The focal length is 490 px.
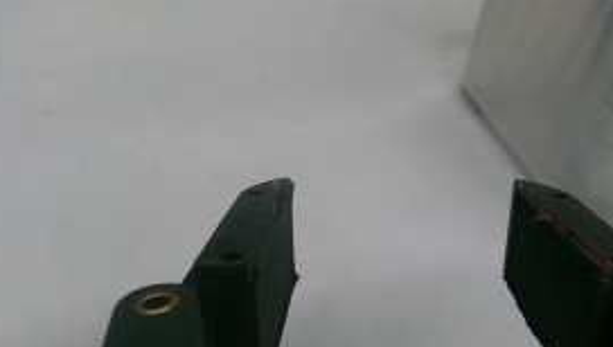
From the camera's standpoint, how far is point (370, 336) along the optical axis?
167 mm

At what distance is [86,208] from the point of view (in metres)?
0.193

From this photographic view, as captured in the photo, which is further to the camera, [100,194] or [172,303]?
[100,194]

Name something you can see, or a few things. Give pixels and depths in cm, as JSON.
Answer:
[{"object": "bin wall", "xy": [598, 91], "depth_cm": 17.4}]

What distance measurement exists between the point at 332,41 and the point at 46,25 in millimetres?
148

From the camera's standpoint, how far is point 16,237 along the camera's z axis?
0.597 feet

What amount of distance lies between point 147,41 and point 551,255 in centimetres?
23.8

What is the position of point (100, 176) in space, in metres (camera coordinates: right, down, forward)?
(-0.081, 0.002, 0.204)

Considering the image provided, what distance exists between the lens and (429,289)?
18.1 cm

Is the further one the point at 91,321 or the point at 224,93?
the point at 224,93

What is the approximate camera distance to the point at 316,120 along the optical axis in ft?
0.779

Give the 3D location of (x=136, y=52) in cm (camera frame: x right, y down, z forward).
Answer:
(-8.5, -6.0, 25.8)

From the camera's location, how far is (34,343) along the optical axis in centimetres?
15.7

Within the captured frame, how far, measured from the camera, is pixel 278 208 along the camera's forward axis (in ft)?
0.296

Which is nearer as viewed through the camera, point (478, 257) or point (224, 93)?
point (478, 257)

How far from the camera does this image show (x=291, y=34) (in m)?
0.283

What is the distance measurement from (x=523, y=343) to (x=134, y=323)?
0.498ft
